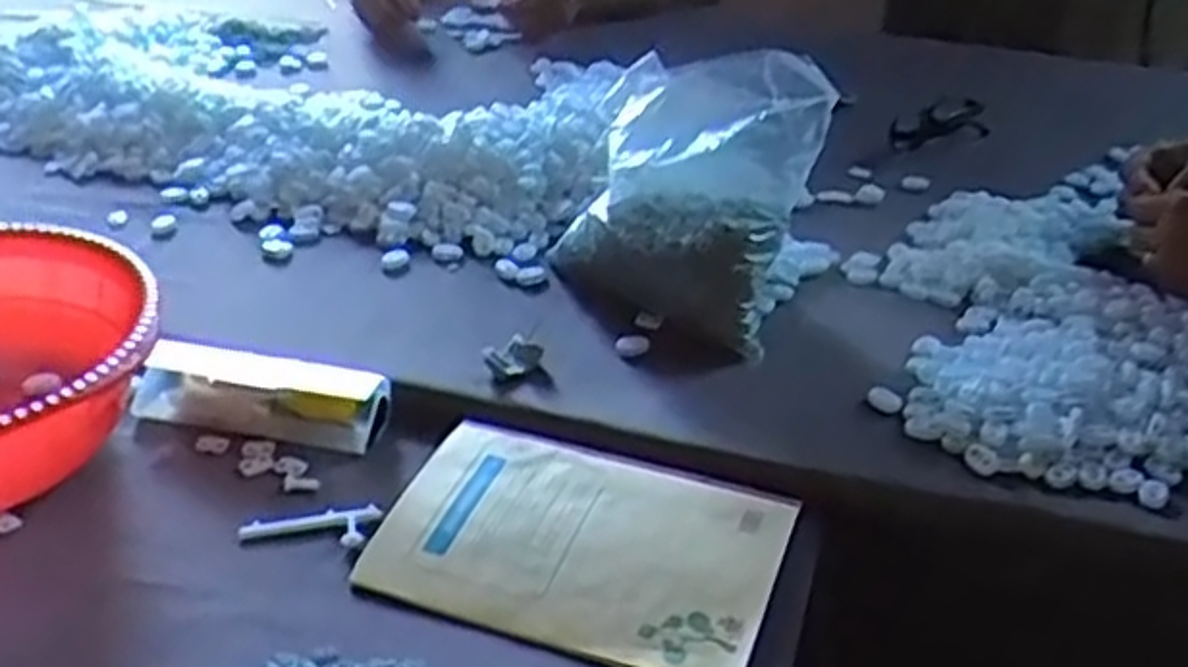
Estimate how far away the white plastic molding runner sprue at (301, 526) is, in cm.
64.0
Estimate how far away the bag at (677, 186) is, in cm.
80.7
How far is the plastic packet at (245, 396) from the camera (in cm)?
71.8
